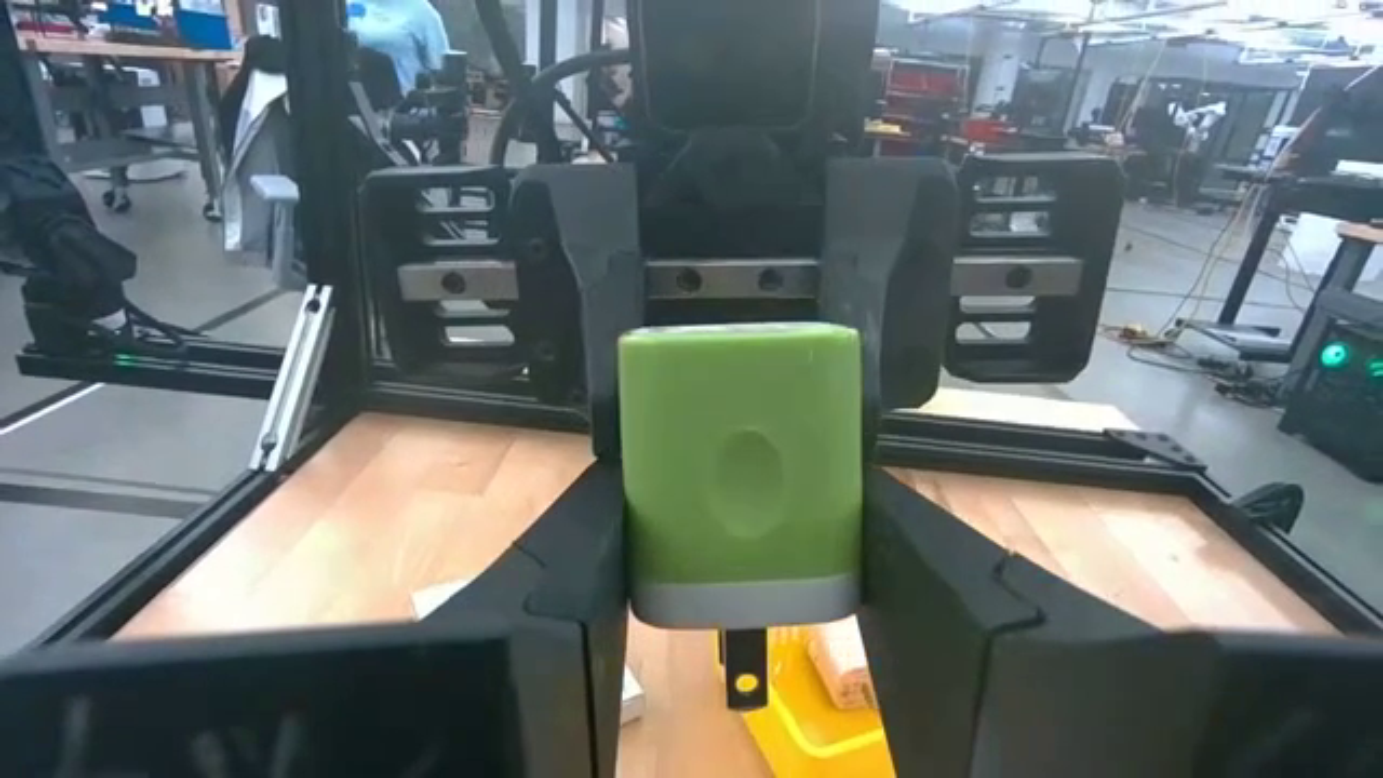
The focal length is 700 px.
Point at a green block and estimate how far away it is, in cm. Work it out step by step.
Position in the image: (742, 409)
Endpoints: (738, 324), (747, 627)
Size in the image = √((747 - 738)² + (627 - 324)²) = 303 px
Actual size ≈ 3.6 cm
Depth = focal length × actual size / size in the image = 700 × 3.6 / 303 = 8.3 cm
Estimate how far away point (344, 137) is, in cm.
51.2
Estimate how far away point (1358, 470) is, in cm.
277.2
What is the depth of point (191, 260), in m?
3.232
